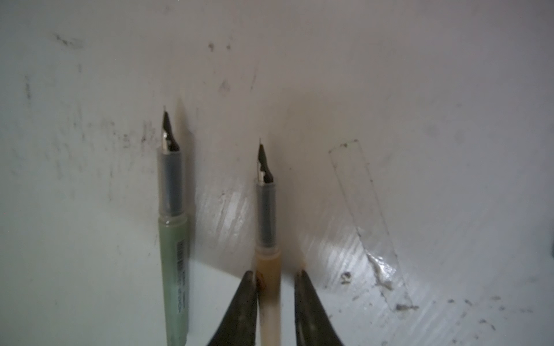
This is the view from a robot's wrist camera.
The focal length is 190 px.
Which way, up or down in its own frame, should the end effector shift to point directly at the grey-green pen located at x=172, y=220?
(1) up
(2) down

(1) up

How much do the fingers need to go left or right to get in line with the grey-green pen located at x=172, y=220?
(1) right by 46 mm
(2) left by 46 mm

(2) left by 46 mm

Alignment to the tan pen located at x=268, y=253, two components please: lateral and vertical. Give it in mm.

Left by 4 mm; up by 18 mm

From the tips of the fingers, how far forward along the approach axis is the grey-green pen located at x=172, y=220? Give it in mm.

5 mm

